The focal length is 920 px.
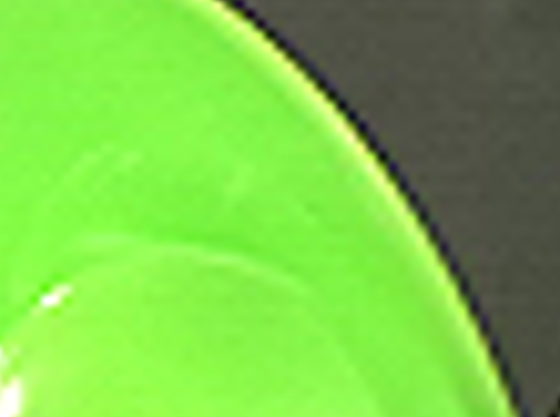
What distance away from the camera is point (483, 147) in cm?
41.6

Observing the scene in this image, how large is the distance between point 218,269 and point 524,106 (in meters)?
0.280

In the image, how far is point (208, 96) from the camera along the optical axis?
0.139 meters

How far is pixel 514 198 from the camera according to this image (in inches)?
16.03

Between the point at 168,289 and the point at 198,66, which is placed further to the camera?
the point at 168,289

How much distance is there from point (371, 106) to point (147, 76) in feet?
0.984

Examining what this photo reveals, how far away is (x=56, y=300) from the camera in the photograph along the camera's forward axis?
0.186 metres

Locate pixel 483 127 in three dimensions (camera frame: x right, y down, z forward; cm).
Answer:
(9.4, -3.7, 41.8)

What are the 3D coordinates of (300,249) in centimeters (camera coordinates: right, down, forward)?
(0.3, 0.6, 14.5)

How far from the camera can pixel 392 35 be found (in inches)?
17.36

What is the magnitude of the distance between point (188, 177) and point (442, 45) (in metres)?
0.297

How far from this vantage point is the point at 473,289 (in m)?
0.405

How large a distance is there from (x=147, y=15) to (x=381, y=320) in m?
0.055

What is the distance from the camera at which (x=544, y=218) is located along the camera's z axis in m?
0.401

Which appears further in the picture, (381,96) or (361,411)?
(381,96)

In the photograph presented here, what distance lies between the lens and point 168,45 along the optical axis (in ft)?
0.450

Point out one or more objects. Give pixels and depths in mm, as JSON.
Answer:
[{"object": "wide lime-green bowl", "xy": [15, 350], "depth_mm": 186}]

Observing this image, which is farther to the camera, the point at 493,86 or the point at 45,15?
the point at 493,86
